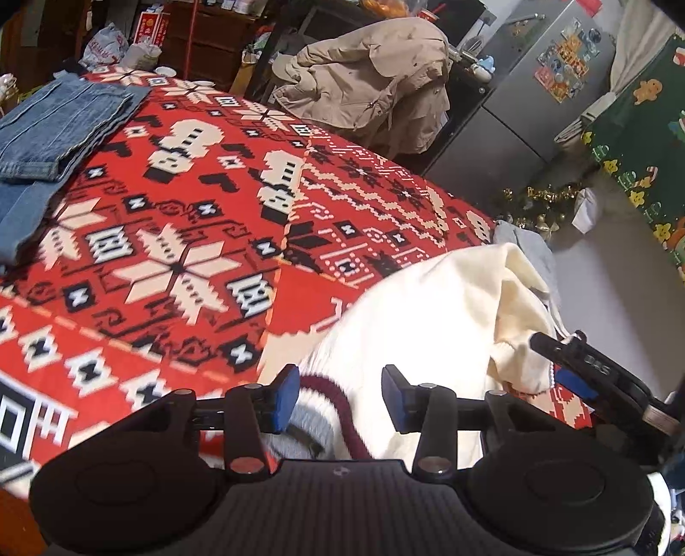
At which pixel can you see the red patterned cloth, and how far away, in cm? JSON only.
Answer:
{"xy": [171, 222], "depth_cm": 24.5}

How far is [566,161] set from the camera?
1.20m

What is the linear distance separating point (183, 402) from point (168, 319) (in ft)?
0.45

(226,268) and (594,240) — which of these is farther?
(594,240)

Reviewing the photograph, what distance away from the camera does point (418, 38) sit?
66.7cm

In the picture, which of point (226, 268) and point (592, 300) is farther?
point (592, 300)

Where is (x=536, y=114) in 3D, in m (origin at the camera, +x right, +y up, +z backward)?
(0.930, 0.879, -1.119)

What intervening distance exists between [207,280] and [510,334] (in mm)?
299

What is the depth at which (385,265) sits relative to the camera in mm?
351

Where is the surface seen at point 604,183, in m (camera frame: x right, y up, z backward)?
(1.130, 0.498, -0.951)

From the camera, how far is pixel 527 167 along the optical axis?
1.36m

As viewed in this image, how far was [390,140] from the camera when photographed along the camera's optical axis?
3.334 ft

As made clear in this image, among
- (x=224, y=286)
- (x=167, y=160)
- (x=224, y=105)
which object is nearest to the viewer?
(x=224, y=286)

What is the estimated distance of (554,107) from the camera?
1.06 metres

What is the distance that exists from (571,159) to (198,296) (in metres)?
1.65

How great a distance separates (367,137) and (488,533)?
3.415 feet

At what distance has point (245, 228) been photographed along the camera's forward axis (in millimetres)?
283

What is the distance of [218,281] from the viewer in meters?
0.24
